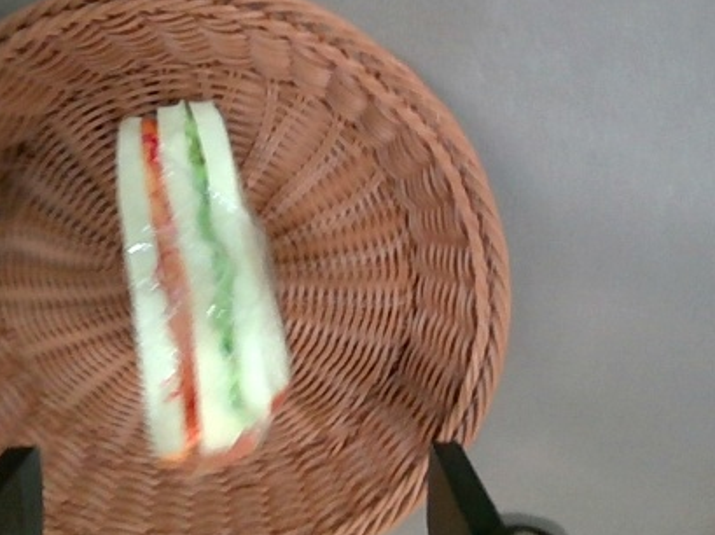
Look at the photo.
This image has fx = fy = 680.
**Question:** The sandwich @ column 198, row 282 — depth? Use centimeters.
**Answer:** 26.1 centimeters

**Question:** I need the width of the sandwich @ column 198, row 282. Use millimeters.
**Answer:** 56 millimeters

